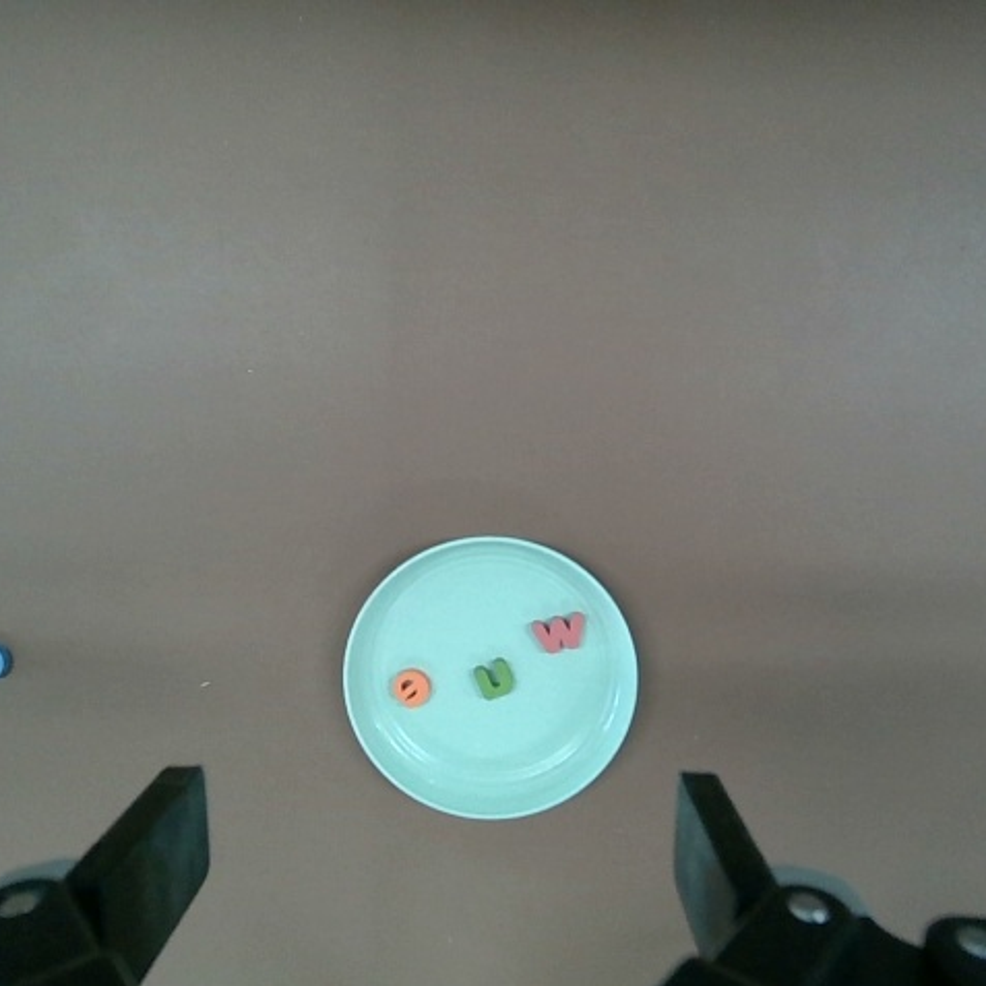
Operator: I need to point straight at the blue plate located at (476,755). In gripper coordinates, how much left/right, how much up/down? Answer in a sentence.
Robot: To line the gripper up with the blue plate located at (476,755) in its own frame, it should move 0.3 centimeters left and 16.7 centimeters down.
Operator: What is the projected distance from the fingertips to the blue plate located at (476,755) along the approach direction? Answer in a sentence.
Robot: Measured along the approach axis, the fingertips are short of the blue plate located at (476,755) by 38.4 centimeters.
